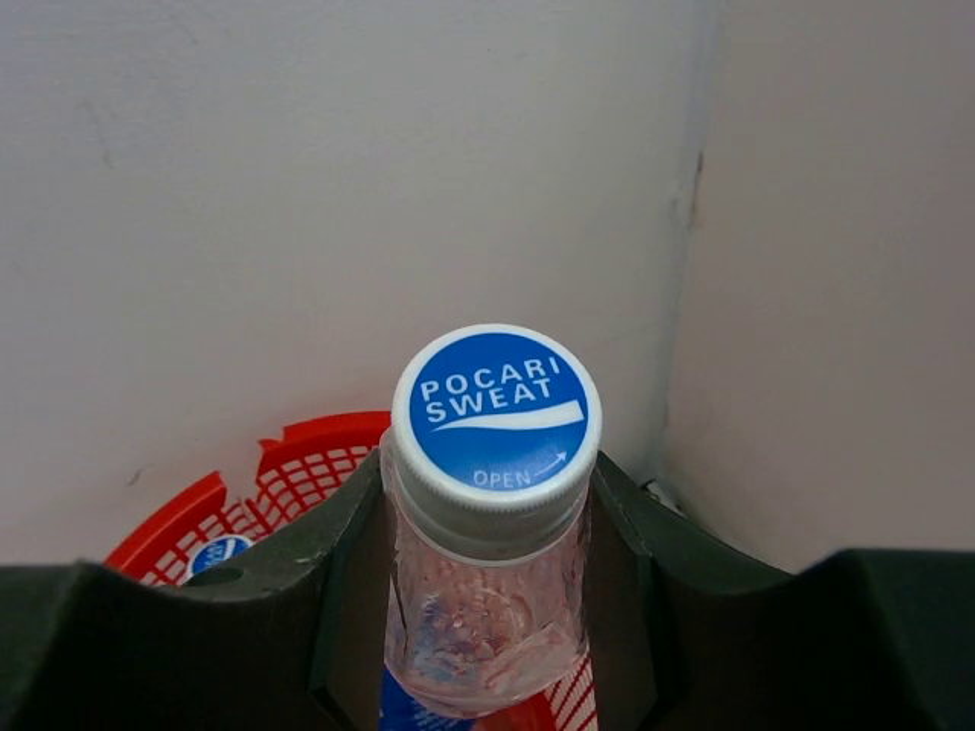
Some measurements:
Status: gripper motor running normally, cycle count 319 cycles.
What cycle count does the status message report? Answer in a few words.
319 cycles

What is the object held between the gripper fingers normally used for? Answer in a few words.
Holding a drink

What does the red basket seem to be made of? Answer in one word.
Plastic

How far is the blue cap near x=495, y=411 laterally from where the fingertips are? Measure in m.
right: 0.002 metres

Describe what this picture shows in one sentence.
A dark two-fingered gripper holds a clear bottle with a blue and white Pocari Sweat cap in front of a red basket by a pale wall.

